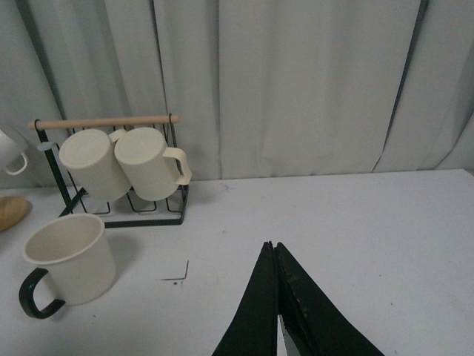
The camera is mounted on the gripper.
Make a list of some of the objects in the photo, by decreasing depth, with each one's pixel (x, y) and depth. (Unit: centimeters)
- black metal dish rack: [173, 217], 53.6 cm
- white cup: [9, 150], 47.1 cm
- white cup: [155, 170], 43.6 cm
- white cup: [87, 154], 42.2 cm
- white cup: [74, 249], 41.7 cm

